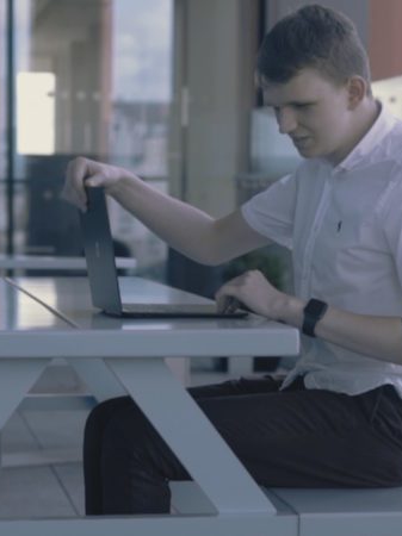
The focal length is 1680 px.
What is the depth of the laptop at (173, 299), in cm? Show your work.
Edges: (86, 187), (237, 317)
Actual size ≈ 32.6 cm
Apparent size = √((237 - 86)² + (317 - 187)²) = 199 px
Depth = focal length × actual size / apparent size = 1680 × 32.6 / 199 = 275.2 cm
